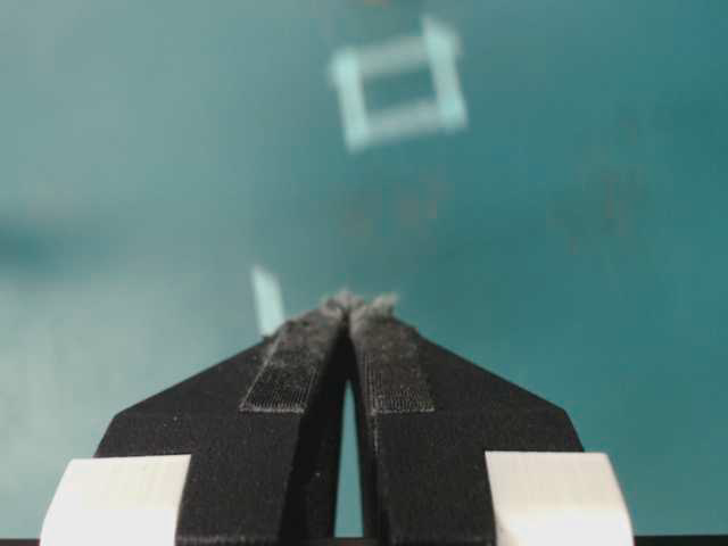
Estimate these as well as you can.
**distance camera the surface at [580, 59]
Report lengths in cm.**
38.5

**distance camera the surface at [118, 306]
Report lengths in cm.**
38.9

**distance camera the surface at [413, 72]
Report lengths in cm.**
40.4

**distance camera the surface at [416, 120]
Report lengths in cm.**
39.4

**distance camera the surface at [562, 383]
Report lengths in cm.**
33.1

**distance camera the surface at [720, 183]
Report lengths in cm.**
34.9

